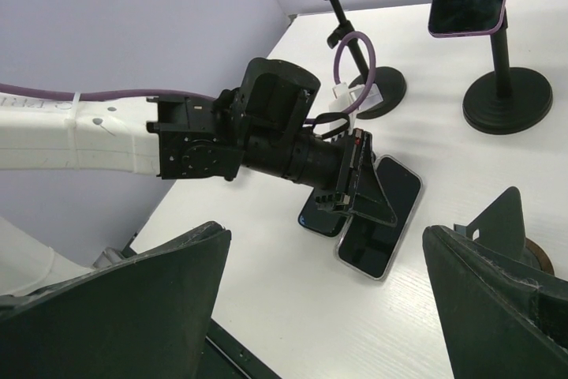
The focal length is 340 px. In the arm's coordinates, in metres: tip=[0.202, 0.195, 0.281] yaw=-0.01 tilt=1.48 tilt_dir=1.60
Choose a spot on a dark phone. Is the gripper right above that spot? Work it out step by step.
Dark phone: pixel (324, 223)
Where the gripper would land: (448, 339)
Error right in the image ≈ -0.144 m
Error up in the image ≈ 0.170 m
Image right, in the arm's axes = (cos(yaw), sin(yaw)) = (cos(-0.01), sin(-0.01)) = (1.000, -0.010)
Image up, in the arm's axes = (-sin(yaw), cos(yaw)) = (0.010, 1.000)
Move = error right × image right + error up × image up = -0.144 × (1.000, -0.010) + 0.170 × (0.010, 1.000) = (-0.142, 0.171) m
New position = tip + move = (0.202, 0.195) + (-0.142, 0.171) = (0.060, 0.366) m
Distance to move = √((-0.142)² + 0.171²) = 0.222 m
Lined up (within 0.02 m)? 0.222 ≥ 0.02, so no
